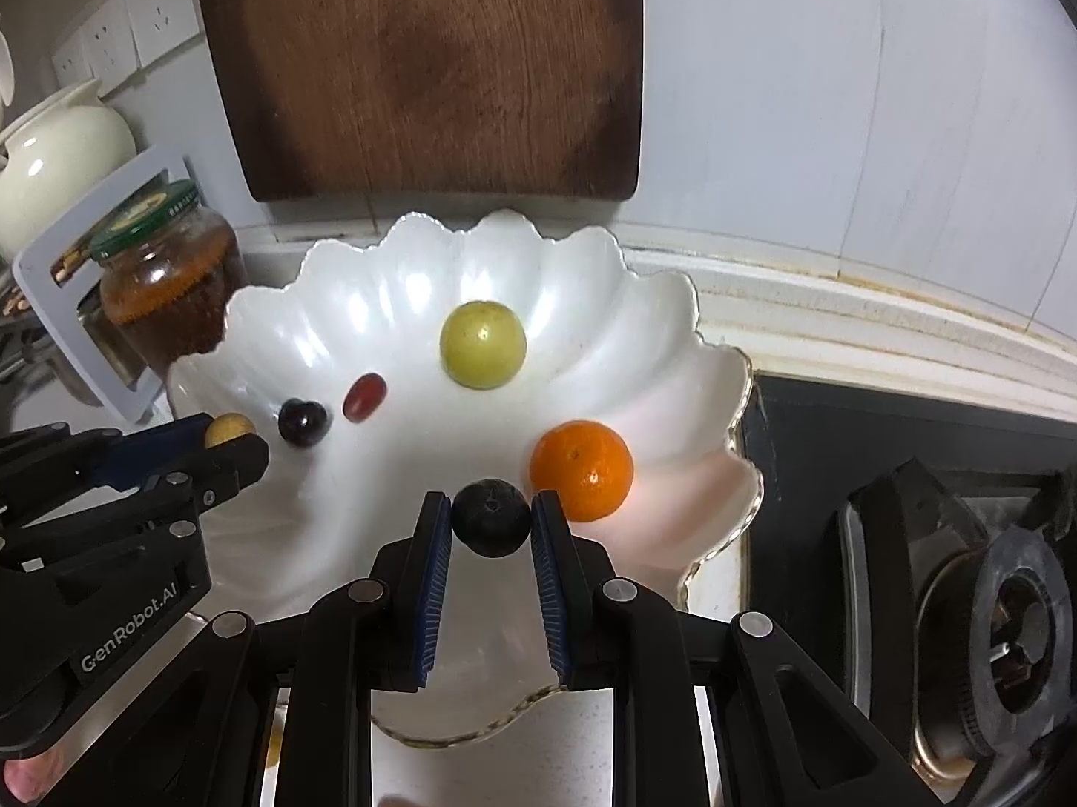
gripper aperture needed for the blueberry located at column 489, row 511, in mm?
About 22mm across.
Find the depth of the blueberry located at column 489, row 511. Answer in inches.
Roughly 4.5in from the viewpoint.
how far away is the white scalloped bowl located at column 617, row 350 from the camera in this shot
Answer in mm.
Looks like 248mm.
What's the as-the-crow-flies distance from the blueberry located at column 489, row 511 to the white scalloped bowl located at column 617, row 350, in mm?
That's roughly 159mm.
